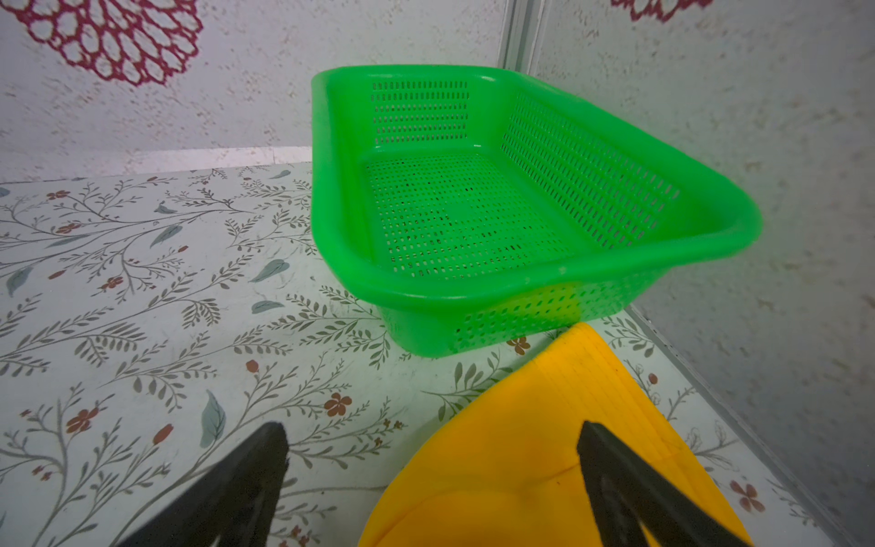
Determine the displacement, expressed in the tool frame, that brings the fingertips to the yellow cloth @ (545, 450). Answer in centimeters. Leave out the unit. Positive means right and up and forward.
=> [5.6, -6.0, 3.9]
